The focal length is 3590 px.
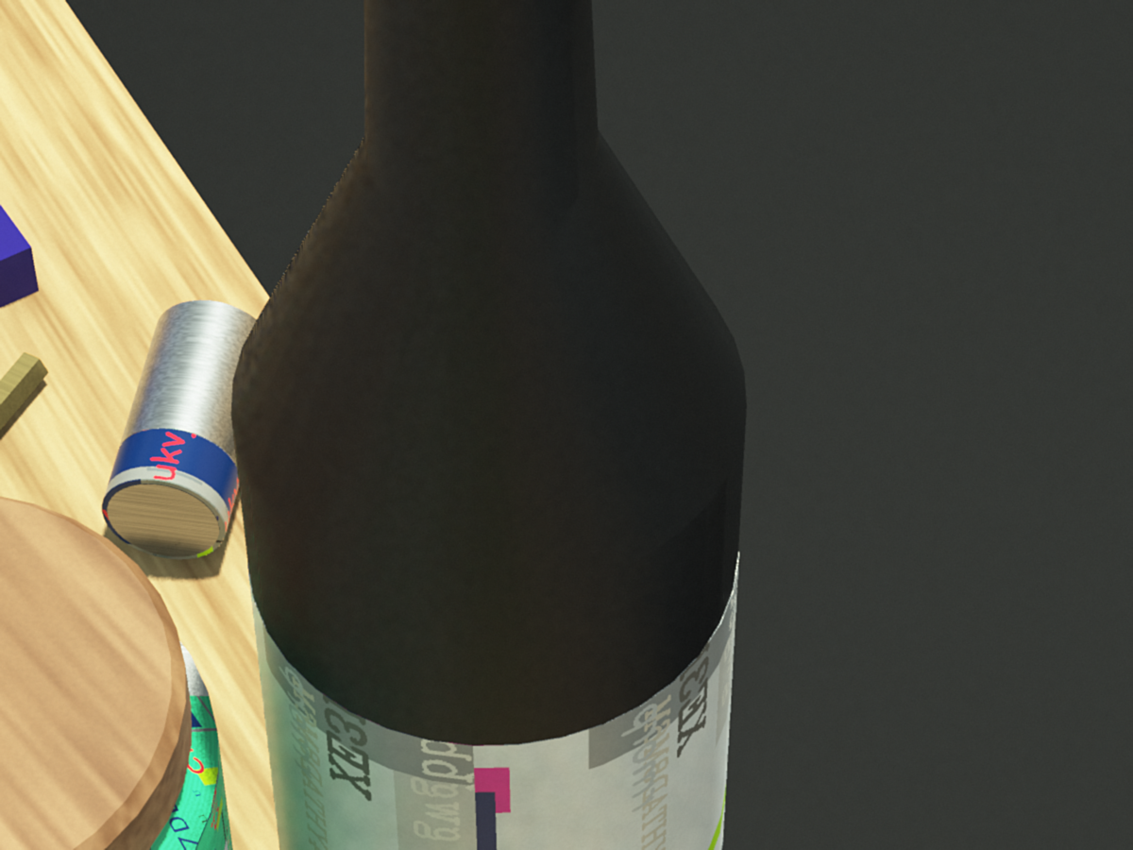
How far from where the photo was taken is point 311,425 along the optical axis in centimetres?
50.5

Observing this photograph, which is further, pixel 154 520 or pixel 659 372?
pixel 154 520

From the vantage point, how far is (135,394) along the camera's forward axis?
0.751 metres

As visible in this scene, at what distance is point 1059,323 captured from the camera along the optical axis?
159.8 cm

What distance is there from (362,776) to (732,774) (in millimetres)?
903

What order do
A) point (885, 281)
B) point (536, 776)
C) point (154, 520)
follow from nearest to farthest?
point (536, 776)
point (154, 520)
point (885, 281)

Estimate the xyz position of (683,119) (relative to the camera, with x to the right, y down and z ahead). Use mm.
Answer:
(55, -143, 1681)

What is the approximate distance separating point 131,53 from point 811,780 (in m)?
0.518

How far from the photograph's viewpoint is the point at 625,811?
556 mm

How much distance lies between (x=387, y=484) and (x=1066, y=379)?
3.625 feet

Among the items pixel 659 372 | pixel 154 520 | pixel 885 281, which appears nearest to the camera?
pixel 659 372

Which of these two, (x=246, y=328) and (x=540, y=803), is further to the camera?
(x=246, y=328)

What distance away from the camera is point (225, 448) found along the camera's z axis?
0.738m

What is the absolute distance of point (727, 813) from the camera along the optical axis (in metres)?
1.430

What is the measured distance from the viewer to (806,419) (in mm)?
1562

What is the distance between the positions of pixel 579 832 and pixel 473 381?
3.76 inches

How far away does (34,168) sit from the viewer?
81.8cm

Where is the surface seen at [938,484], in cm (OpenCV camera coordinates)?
(15.9, 2.5, 153.9)

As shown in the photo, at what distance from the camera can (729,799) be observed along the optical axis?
1434 mm

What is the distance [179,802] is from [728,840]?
2.928ft

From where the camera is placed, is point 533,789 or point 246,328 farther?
point 246,328

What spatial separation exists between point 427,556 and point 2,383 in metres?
0.284

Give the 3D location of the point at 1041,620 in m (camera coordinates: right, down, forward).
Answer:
(0.197, 0.081, 1.492)
